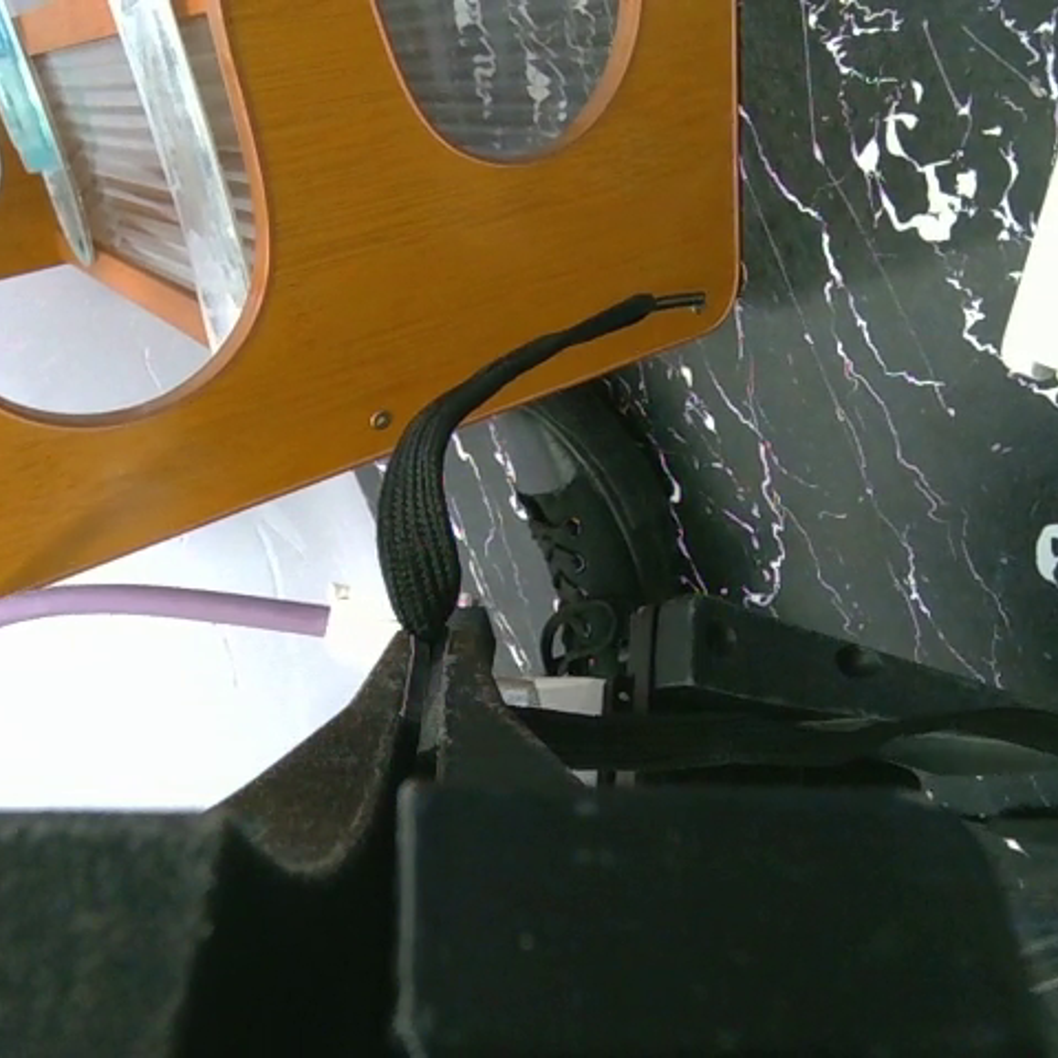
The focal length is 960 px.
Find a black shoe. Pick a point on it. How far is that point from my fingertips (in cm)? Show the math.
Where the fingertips would meet: at (431, 652), depth ≈ 14.9 cm
Black shoe: at (594, 490), depth ≈ 43.7 cm
Forward = object depth − fingertip depth = 43.7 − 14.9 = 28.8 cm
Right of the fingertips ≈ 5.9 cm
Down from the fingertips ≈ -4.0 cm
Total distance = √(forward² + right² + down²) = √(28.8² + 5.9² + (-4.0)²) = 29.7 cm
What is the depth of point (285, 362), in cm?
27.3
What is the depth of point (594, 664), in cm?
45.2
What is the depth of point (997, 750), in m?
0.223
